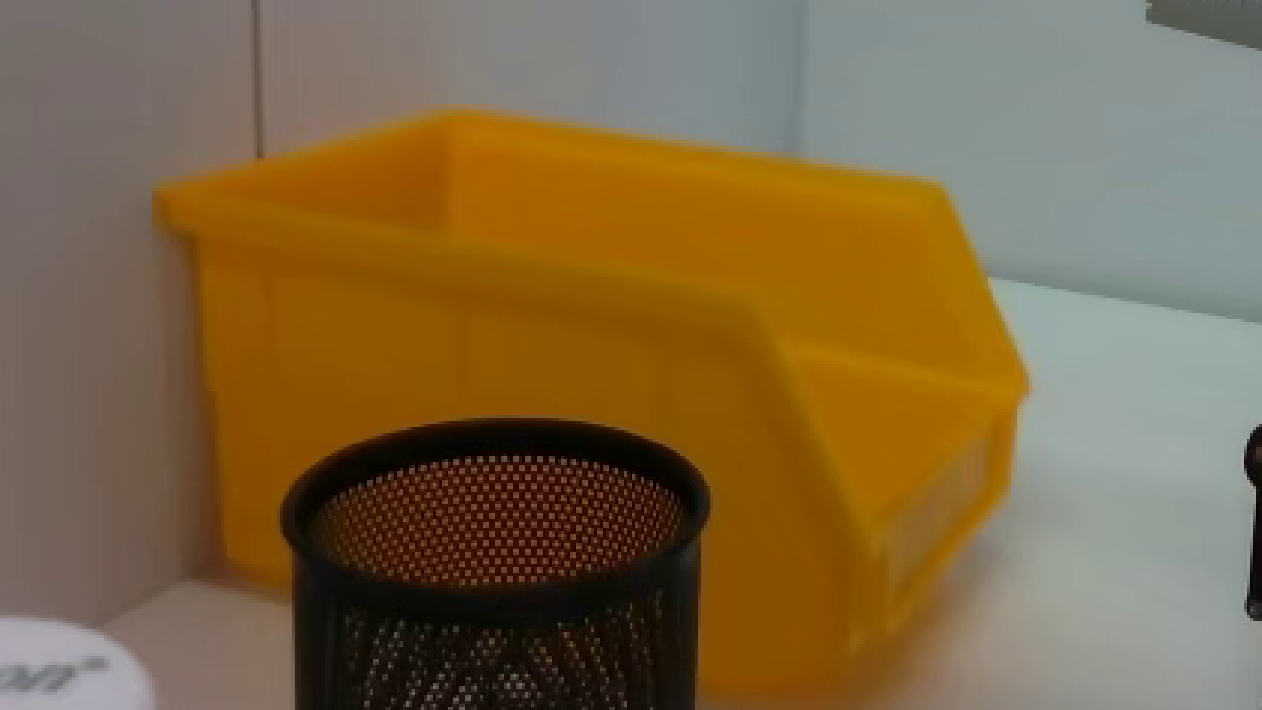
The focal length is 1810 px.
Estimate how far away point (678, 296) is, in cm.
45.2
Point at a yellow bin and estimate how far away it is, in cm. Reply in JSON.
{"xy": [595, 284], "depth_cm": 46.1}
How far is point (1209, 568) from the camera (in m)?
0.599
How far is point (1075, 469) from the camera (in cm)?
67.2
